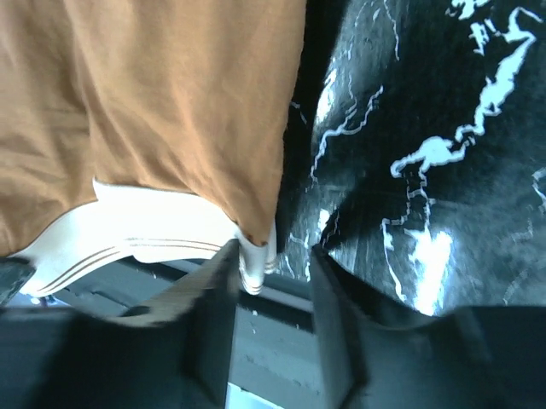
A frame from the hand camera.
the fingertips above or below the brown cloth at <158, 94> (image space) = Below.
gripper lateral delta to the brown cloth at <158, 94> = Left: 3.7 centimetres.
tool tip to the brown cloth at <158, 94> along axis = 1.8 centimetres.
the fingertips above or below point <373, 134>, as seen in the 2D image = Below.
